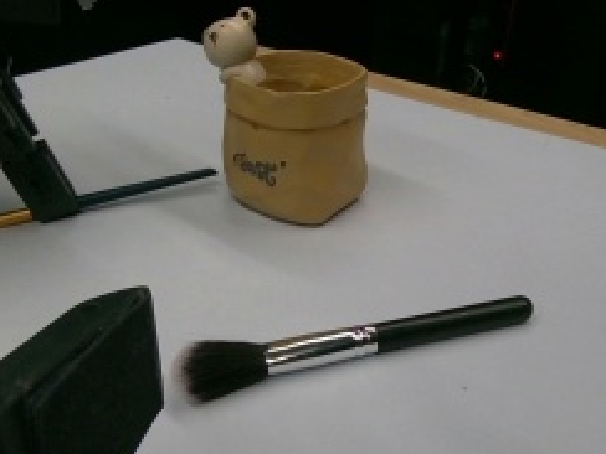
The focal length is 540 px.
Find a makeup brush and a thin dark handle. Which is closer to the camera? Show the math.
Makeup brush: pixel (222, 368), depth ~ 20.3 cm
Thin dark handle: pixel (460, 321), depth ~ 23.0 cm
Compare the depths: 20.3 < 23.0
Closer to the camera: makeup brush
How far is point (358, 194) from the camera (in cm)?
32.1
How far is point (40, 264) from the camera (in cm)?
27.7
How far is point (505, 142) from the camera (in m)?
0.405
